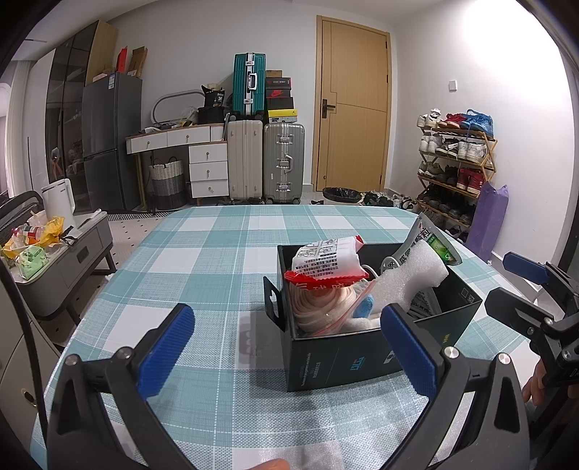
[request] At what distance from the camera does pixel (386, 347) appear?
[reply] about 13.4 cm
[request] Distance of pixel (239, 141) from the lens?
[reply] about 167.9 cm
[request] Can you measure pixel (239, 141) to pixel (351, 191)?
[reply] about 100.2 cm
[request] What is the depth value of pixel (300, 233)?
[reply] about 42.6 cm
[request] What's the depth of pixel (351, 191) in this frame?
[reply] about 140.0 cm
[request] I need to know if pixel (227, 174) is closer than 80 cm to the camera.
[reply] no
